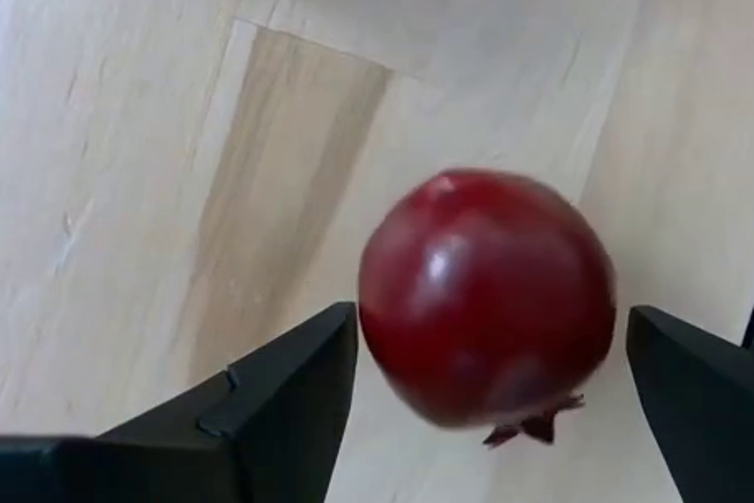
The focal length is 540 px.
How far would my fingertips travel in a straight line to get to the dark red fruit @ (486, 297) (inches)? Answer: 0.8 inches
